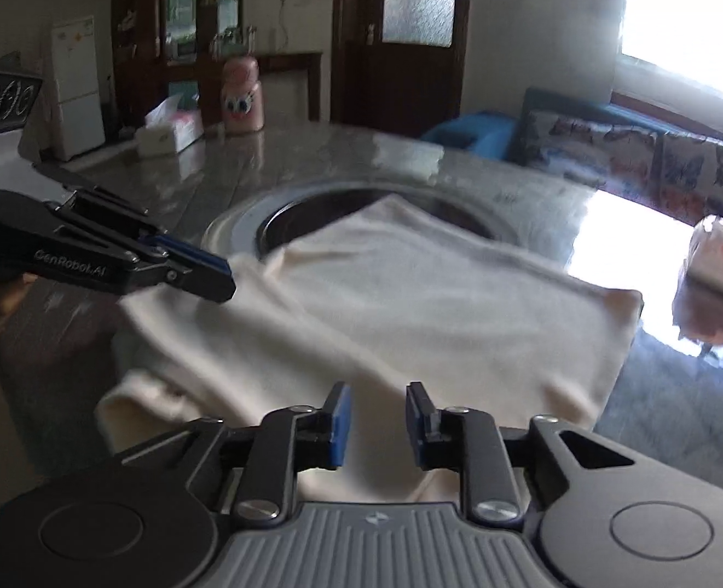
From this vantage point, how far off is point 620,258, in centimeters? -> About 37.3 cm.
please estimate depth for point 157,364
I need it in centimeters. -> Depth: 20.3 cm.
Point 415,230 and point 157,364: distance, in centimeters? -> Close to 27.3 cm.
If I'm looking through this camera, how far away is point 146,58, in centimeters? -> Point 146,58 sits about 328.3 cm away.
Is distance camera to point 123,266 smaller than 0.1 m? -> no
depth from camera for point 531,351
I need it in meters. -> About 0.250 m from the camera.
